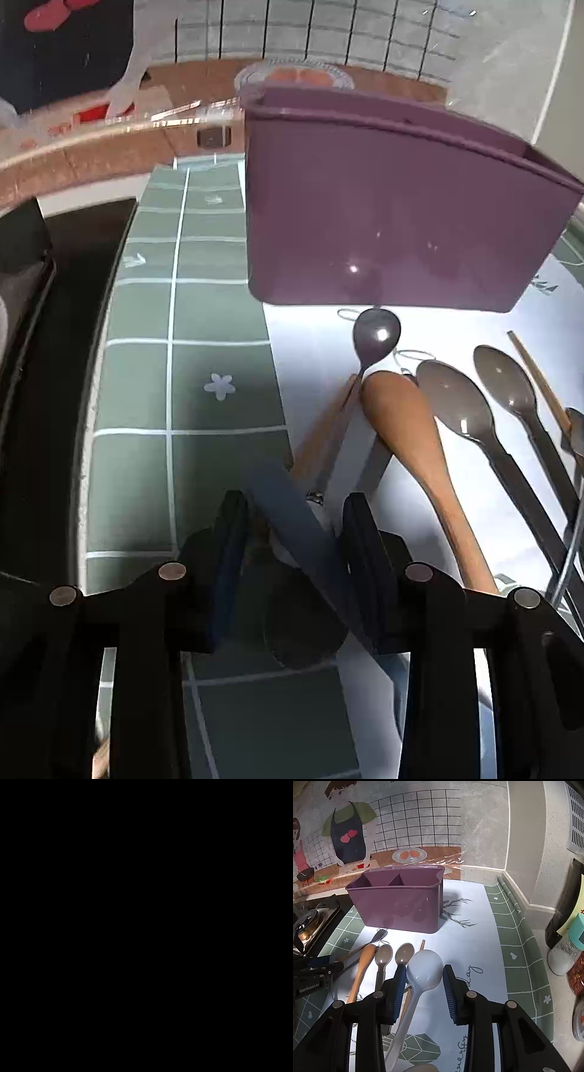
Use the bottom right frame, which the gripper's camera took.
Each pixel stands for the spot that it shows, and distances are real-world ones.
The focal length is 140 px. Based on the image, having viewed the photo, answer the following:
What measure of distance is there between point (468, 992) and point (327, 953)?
0.992 ft

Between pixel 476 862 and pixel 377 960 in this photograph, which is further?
pixel 476 862

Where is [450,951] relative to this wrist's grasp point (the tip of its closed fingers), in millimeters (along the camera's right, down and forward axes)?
(34, 1, 113)

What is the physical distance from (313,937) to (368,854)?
336 mm

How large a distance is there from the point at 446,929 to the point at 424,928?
0.147ft

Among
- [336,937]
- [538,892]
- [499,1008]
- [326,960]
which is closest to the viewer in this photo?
[499,1008]

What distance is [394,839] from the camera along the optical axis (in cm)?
36.3

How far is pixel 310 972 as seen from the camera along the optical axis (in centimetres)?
12.3

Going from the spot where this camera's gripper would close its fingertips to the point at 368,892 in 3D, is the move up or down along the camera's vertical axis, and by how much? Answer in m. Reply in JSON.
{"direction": "up", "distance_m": 0.106}

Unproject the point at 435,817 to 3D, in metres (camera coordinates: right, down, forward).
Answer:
(0.001, -0.318, 0.308)

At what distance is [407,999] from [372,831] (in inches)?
19.11

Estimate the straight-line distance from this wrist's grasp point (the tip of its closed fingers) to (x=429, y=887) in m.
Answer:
0.123

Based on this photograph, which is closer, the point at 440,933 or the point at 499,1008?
the point at 499,1008

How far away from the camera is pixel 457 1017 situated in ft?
0.211

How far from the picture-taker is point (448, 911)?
1.047 ft

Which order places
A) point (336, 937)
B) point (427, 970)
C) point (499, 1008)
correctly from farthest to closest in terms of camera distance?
point (336, 937) → point (427, 970) → point (499, 1008)

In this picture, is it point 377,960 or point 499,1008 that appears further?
point 377,960

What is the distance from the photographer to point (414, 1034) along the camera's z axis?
0.137 meters

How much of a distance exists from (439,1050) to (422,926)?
211 millimetres

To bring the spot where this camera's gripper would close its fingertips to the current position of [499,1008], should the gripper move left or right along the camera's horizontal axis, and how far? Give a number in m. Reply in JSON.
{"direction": "right", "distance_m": 0.051}

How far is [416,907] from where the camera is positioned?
22.7cm

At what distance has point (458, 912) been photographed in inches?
12.46

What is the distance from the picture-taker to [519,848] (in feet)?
0.882

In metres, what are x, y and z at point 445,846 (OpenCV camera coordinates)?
(0.026, -0.247, 0.371)

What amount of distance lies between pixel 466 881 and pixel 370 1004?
437 mm

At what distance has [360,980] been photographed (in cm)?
19.1

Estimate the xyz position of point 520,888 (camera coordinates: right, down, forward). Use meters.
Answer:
(0.209, -0.099, 0.296)
